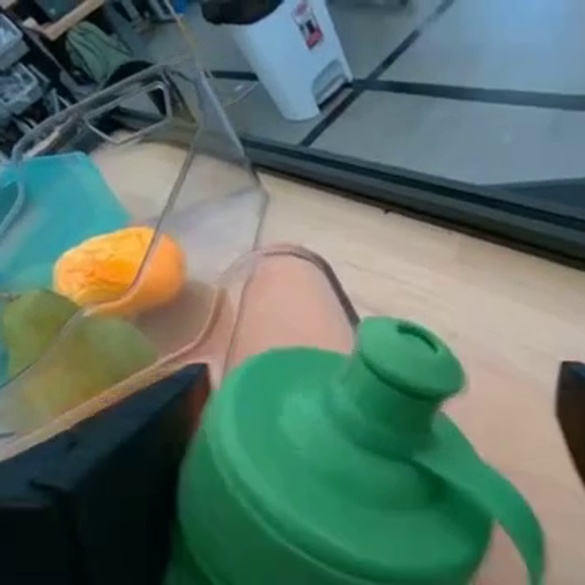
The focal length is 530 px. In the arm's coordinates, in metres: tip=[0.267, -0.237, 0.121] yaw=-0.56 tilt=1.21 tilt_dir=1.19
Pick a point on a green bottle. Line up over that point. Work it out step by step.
Green bottle: pixel (345, 455)
Where the gripper would land: (506, 569)
Offset right in the picture ≈ 0.000 m
Offset up in the picture ≈ -0.027 m, ignoring height (the point only appears above the landing spot because of the viewpoint)
Picture right, in the arm's axes = (cos(yaw), sin(yaw)) = (cos(-0.56), sin(-0.56)) = (0.847, -0.531)
Picture up, in the arm's axes = (-sin(yaw), cos(yaw)) = (0.531, 0.847)
Move = offset right × picture right + offset up × picture up = 0.000 × (0.847, -0.531) + (-0.027) × (0.531, 0.847) = (-0.014, -0.023) m
Goal = tip + move = (0.267, -0.237) + (-0.014, -0.023) = (0.253, -0.260) m
Length of the move = √((-0.014)² + (-0.023)²) = 0.027 m
Already lined up (within 0.02 m)? 0.027 ≥ 0.02, so no
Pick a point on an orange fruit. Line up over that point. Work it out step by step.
Orange fruit: pixel (114, 267)
Where the gripper would land: (506, 569)
Offset right in the picture ≈ -0.186 m
Offset up in the picture ≈ 0.184 m
Picture right, in the arm's axes = (cos(yaw), sin(yaw)) = (cos(-0.56), sin(-0.56)) = (0.847, -0.531)
Picture up, in the arm's axes = (-sin(yaw), cos(yaw)) = (0.531, 0.847)
Move = offset right × picture right + offset up × picture up = -0.186 × (0.847, -0.531) + 0.184 × (0.531, 0.847) = (-0.060, 0.255) m
Goal = tip + move = (0.267, -0.237) + (-0.060, 0.255) = (0.207, 0.018) m
Length of the move = √((-0.060)² + 0.255²) = 0.262 m
Already lined up (within 0.02 m)? 0.262 ≥ 0.02, so no
